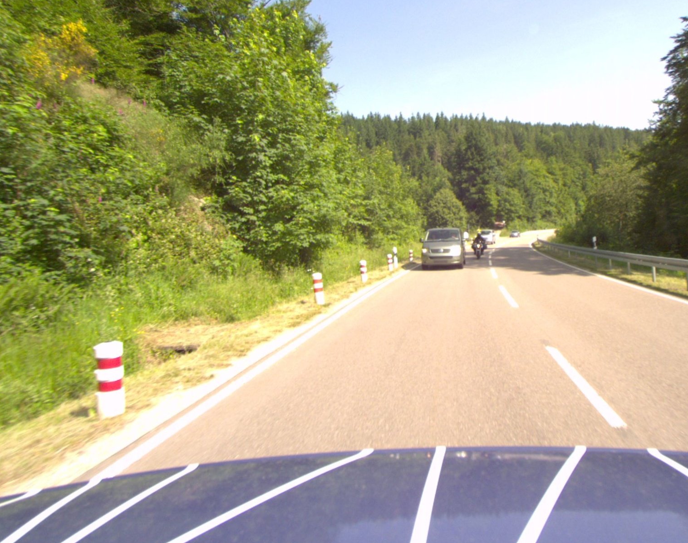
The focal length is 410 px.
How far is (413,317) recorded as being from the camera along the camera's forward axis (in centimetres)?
857

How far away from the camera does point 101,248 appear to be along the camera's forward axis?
8.94 m

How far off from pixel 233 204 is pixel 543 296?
892cm

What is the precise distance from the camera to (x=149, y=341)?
8.41 m

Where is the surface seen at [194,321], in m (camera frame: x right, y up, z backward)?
(-2.80, -0.96, -9.33)

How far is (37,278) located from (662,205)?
44799 mm

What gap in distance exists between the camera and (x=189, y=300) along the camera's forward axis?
9.89 metres

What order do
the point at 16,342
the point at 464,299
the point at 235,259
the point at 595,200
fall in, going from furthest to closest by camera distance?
the point at 595,200 → the point at 235,259 → the point at 464,299 → the point at 16,342

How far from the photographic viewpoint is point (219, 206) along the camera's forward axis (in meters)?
12.7

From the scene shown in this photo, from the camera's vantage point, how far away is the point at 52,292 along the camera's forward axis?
24.8ft

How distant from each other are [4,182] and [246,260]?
5.61 m

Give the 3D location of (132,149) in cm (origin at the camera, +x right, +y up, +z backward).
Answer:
(-501, 309, -1164)

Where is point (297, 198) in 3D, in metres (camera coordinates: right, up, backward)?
(-1.22, 2.23, -13.05)

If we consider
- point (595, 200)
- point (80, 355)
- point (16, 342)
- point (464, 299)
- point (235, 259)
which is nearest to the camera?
point (16, 342)

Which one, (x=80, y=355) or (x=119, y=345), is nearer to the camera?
(x=80, y=355)

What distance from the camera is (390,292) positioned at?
12.5 meters

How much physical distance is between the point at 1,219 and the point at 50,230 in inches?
32.5

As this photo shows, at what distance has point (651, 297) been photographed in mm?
8793

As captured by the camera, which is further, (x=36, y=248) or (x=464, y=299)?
(x=464, y=299)

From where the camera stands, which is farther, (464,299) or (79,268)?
(464,299)

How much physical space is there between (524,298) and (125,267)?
8.77m

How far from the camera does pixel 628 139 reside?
168 ft

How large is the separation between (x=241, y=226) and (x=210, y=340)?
571 cm
